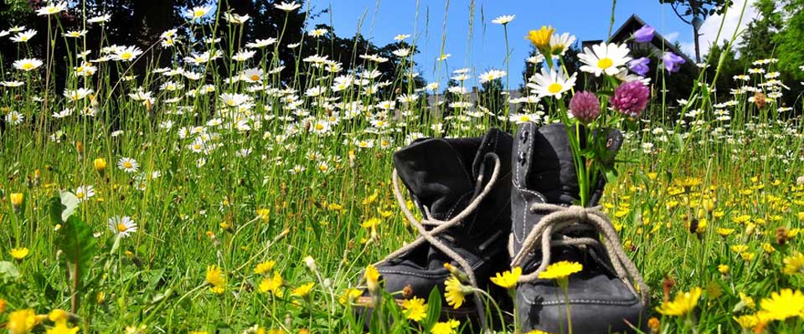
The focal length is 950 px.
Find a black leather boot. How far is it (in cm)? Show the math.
Location: (452, 216)
Opposite edges: (442, 315), (472, 137)
Size in pixels = √((472 − 442)² + (315 − 137)²) = 181 px
Physical size ≈ 17.4 cm
Depth = focal length × physical size / size in pixels = 950 × 17.4 / 181 = 91.3 cm
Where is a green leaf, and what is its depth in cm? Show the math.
Location: (76, 250)
Opposite edges: (74, 215), (74, 310)
Size in pixels = 310 − 215 = 95 px
Physical size ≈ 8.0 cm
Depth = focal length × physical size / size in pixels = 950 × 8.0 / 95 = 80.0 cm
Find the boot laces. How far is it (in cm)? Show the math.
Location: (559, 237)
Opposite edges: (512, 235), (647, 287)
Size in pixels = √((647 − 512)² + (287 − 235)²) = 145 px
Physical size ≈ 12.6 cm
Depth = focal length × physical size / size in pixels = 950 × 12.6 / 145 = 82.6 cm
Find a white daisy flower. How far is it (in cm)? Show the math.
Location: (604, 59)
Opposite edges: (582, 62), (630, 57)
Size in pixels = √((630 − 582)² + (62 − 57)²) = 48 px
Physical size ≈ 4.2 cm
Depth = focal length × physical size / size in pixels = 950 × 4.2 / 48 = 83.1 cm
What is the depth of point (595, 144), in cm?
82.3
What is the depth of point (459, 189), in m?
0.918
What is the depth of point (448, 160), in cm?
90.7
